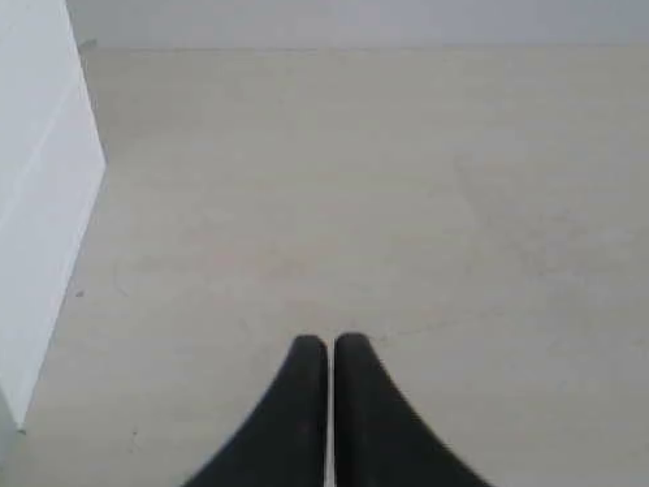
Is the point at [396, 366] less than 20 centimetres out from the lens?
A. No B. Yes
-> A
Is the point at [104, 235] less than 17 centimetres out from the lens?
A. No B. Yes
-> A
Is the point at [392, 83] less than 90 centimetres out from the lens?
A. Yes B. No
-> A
Is the point at [134, 102] less than 100 centimetres out from the lens?
A. No B. Yes
-> B
Is the point at [600, 254] less than 20 centimetres out from the lens?
A. No B. Yes
-> A
Is the point at [34, 373] less than 76 centimetres out from the lens?
A. Yes B. No
-> A
How far does the camera sit from the point at [219, 65]?
A. 64.0 centimetres B. 136.3 centimetres C. 198.9 centimetres D. 93.4 centimetres
-> A
